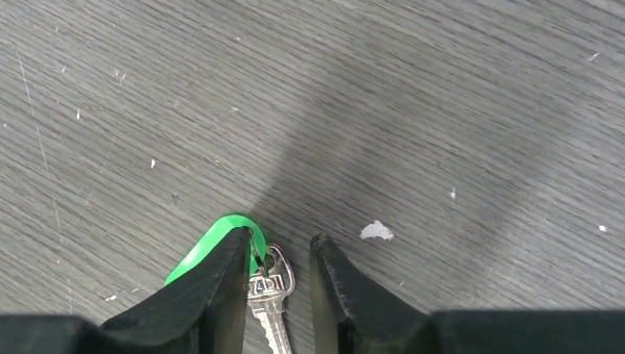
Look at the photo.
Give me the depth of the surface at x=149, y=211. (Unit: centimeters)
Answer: The depth is 16.3 cm.
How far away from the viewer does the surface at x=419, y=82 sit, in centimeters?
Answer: It's roughly 14.5 cm from the lens.
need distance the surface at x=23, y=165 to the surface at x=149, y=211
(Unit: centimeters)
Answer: Just about 5.6 cm.
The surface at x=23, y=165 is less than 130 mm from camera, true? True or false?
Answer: false
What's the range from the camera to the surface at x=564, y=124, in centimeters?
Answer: Depth: 14.0 cm.
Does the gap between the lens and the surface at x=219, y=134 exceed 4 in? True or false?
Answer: true
